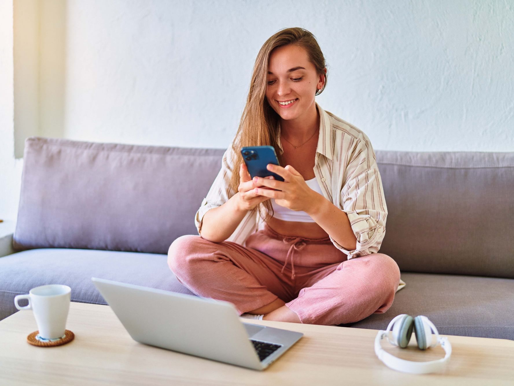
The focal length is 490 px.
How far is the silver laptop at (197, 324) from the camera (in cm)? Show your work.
Edges: (94, 285), (302, 335)
Real size ~ 36.3 cm
Size in the image = sqrt((302 - 94)**2 + (335 - 285)**2) = 214 px
Distance from the camera = focal length * real size / size in the image = 490 * 36.3 / 214 = 83.1 cm
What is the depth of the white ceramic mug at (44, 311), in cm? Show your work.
Edges: (14, 303), (69, 303)
Real size ~ 10.2 cm
Size in the image = 69 - 14 = 55 px
Distance from the camera = focal length * real size / size in the image = 490 * 10.2 / 55 = 90.9 cm
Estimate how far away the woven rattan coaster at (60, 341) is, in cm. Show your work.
Edges: (26, 339), (74, 338)
Real size ~ 8.8 cm
Size in the image = sqrt((74 - 26)**2 + (339 - 338)**2) = 48 px
Distance from the camera = focal length * real size / size in the image = 490 * 8.8 / 48 = 89.8 cm
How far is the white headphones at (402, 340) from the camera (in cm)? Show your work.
Edges: (374, 346), (451, 346)
Real size ~ 14.1 cm
Size in the image = 451 - 374 = 77 px
Distance from the camera = focal length * real size / size in the image = 490 * 14.1 / 77 = 89.7 cm
